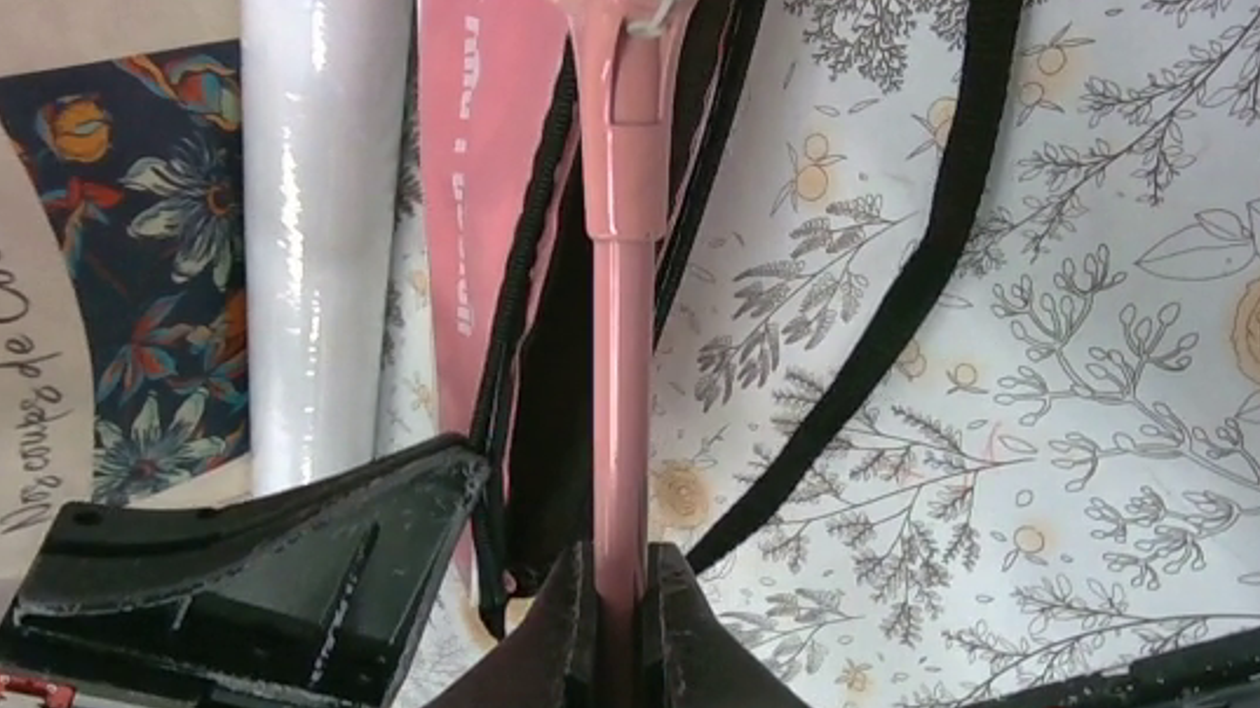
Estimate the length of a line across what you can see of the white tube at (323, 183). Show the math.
Real size ≈ 6.4 cm
Opposite edges: (244, 185), (394, 183)
Size in pixels = √((394 − 244)² + (185 − 183)²) = 150 px
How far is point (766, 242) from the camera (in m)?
0.307
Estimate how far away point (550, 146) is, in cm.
23.0
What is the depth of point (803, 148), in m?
0.286
